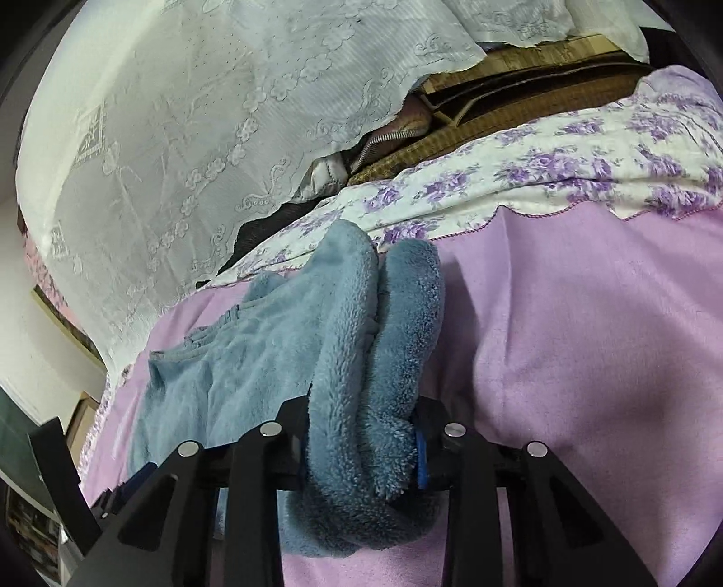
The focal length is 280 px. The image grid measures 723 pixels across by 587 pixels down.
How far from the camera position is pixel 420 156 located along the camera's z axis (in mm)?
380

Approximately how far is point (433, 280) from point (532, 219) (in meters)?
0.102

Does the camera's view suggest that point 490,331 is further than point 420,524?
Yes

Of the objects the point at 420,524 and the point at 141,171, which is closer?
the point at 420,524

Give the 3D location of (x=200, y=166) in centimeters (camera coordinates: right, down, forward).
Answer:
(-33.2, -28.7, 44.2)

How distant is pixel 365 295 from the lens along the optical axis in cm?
11.7

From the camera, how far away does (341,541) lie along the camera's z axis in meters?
0.070

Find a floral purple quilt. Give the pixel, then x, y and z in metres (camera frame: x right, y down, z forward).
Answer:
(542, 172), at (0.133, -0.100, 0.158)

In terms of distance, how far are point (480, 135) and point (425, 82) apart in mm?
118

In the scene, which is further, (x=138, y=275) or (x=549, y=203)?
(x=138, y=275)

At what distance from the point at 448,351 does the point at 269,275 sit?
0.202m

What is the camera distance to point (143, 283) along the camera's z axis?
624 mm

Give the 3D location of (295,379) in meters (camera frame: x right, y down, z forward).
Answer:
(-0.040, 0.042, 0.155)

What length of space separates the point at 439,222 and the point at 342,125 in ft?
0.937

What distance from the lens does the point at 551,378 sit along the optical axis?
0.334ft

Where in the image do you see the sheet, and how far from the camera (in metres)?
(565, 361), 0.102 metres

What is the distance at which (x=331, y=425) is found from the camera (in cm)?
8.2

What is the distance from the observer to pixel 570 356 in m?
0.102

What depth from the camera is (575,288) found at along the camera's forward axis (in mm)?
118
